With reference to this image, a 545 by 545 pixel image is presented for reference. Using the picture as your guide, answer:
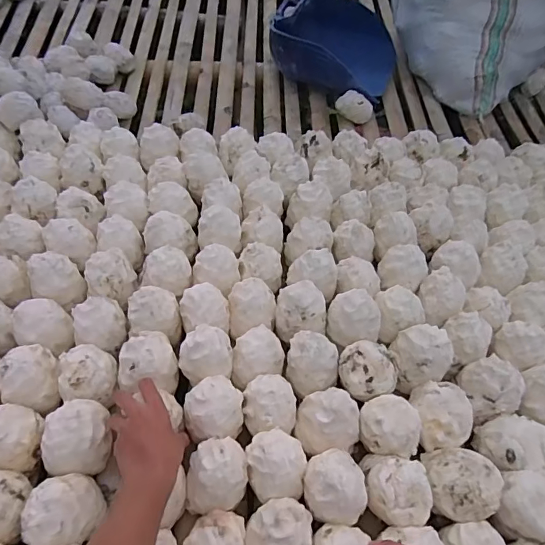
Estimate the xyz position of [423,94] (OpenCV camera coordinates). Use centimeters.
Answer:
(40.7, -48.2, 121.0)

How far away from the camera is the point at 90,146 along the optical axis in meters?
0.92

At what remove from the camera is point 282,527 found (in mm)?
522

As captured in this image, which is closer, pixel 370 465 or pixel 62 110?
pixel 370 465

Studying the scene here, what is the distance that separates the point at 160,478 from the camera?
48.0cm

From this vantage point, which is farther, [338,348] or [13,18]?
[13,18]

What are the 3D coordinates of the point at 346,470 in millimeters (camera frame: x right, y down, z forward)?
(94, 252, 561)

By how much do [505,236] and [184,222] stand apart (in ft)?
1.98

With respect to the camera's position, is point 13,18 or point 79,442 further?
point 13,18

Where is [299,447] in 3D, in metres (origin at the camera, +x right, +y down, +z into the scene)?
(0.037, 0.239, 0.600)

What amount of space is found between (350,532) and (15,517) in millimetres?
409

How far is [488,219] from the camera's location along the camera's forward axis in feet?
2.98

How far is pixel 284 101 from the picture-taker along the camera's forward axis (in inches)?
45.41

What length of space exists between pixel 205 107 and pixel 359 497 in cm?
93.9

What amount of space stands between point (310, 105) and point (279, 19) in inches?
8.85

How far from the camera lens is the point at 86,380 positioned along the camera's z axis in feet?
2.04

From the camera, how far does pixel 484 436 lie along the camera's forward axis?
64.2 cm

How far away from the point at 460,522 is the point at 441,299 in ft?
1.08

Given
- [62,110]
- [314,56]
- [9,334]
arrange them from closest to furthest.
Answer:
[9,334] → [62,110] → [314,56]

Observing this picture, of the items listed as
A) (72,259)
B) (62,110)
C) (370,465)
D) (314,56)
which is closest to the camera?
(370,465)

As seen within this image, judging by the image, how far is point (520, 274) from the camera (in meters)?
0.79

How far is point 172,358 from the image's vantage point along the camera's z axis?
670 millimetres

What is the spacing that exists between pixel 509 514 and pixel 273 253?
0.51 meters
